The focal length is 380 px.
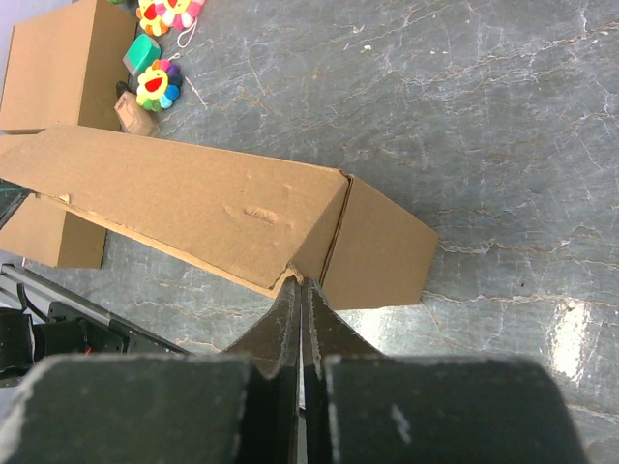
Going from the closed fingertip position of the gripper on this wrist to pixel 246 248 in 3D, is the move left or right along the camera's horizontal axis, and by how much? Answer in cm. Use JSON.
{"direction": "left", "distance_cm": 2.1}

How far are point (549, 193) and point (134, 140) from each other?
0.28m

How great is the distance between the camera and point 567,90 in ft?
0.90

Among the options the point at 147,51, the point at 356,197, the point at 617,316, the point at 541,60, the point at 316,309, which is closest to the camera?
the point at 316,309

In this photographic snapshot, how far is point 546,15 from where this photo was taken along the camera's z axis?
0.28 metres

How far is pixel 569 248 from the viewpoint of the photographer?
0.26 metres

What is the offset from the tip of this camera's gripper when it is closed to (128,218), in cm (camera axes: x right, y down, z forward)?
(-8.0, -2.7, 2.3)

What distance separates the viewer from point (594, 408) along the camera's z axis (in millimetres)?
249

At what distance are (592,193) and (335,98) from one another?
0.23 metres

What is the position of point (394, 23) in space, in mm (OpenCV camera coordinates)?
(80, -194, 347)

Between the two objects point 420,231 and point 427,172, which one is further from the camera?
point 427,172

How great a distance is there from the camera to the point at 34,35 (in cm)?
58.7

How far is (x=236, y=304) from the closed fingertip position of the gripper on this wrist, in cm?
27.9

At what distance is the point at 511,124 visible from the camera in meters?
0.29

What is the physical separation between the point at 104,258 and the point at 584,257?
563 mm

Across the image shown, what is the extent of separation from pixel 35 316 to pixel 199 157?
58.4 cm

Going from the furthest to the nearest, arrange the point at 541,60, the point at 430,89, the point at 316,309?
1. the point at 430,89
2. the point at 541,60
3. the point at 316,309

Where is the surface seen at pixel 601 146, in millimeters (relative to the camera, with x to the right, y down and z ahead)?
(203, -60, 259)

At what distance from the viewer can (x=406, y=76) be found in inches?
13.24

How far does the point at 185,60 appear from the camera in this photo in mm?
493

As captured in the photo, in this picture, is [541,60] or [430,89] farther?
[430,89]

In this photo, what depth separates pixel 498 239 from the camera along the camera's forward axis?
28.7 cm

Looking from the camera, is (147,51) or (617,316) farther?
(147,51)

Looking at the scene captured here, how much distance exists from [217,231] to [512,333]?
23.7 cm

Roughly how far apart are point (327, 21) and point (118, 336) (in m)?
0.46

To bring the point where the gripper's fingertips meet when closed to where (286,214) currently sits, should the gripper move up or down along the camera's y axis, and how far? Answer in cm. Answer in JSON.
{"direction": "up", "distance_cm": 2.8}

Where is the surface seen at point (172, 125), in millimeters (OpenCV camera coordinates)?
(-177, -141, 493)
